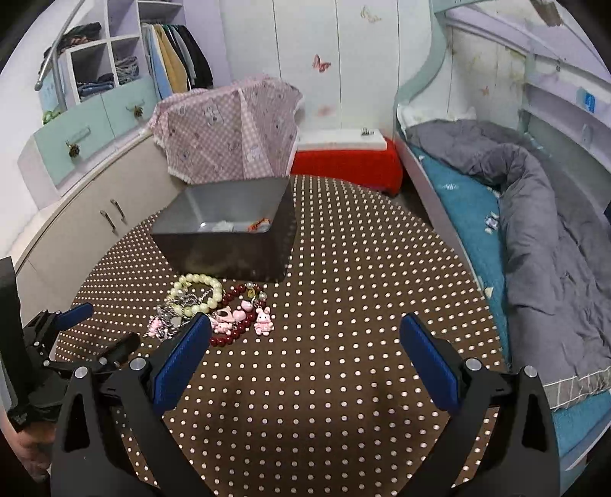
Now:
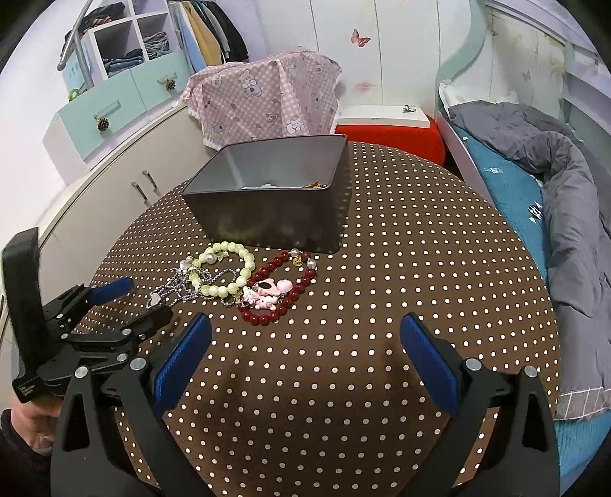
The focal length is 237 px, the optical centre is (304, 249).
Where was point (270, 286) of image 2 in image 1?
[227, 314]
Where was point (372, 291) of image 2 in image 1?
[312, 313]
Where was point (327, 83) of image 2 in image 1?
[287, 110]
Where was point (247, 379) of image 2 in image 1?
[212, 389]
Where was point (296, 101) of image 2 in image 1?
[256, 130]
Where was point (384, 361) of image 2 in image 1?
[324, 370]
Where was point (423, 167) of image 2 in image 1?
[364, 197]
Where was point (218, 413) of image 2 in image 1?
[191, 420]
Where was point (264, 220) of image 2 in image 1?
[219, 256]
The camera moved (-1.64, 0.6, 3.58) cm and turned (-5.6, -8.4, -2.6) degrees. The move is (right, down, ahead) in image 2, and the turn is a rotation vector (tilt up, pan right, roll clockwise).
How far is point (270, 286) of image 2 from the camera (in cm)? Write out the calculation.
In image 1: (227, 314)
Lens distortion: small
With the camera's turn undone = (227, 314) rotated by (5.6, 8.4, 2.6) degrees = (263, 285)
Shift in x = 263 - 270 = -7 px, too small to triangulate
Estimated depth ≈ 18.2 cm
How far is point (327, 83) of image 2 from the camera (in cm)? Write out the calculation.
In image 1: (287, 110)
Lens distortion: too large to triangulate
Estimated depth ≈ 108.2 cm
